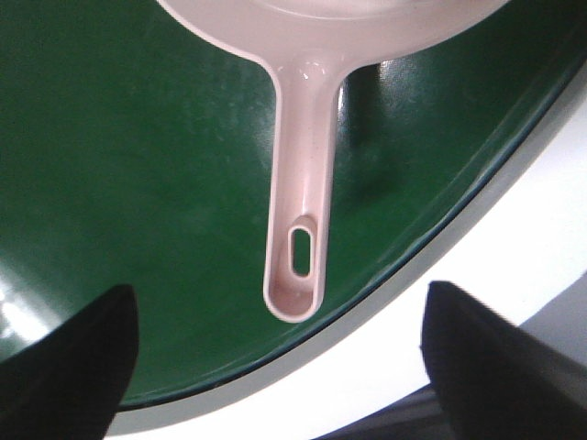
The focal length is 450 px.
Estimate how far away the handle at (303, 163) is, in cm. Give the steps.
Physical size: about 12.8 cm
Opposite edges: (298, 321), (308, 57)
Size in pixels = sqrt((308 - 298)^2 + (321 - 57)^2) = 264 px
Depth = focal length * physical size / size in pixels = 450 * 12.8 / 264 = 21.8 cm
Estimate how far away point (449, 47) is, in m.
0.243
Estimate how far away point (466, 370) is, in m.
0.097
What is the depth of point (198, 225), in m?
0.354
